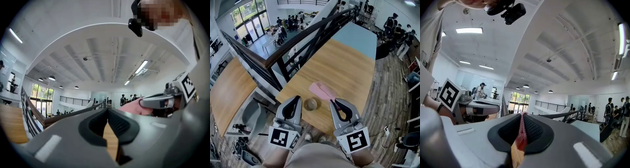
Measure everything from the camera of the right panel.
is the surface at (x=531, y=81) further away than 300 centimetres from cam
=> Yes
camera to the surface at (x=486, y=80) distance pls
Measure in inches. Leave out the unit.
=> 174.8
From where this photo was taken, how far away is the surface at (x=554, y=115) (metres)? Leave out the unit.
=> 0.986
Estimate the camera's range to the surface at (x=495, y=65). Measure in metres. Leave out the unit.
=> 4.792
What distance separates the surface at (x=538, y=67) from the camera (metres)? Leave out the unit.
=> 4.315
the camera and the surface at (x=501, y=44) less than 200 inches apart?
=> Yes
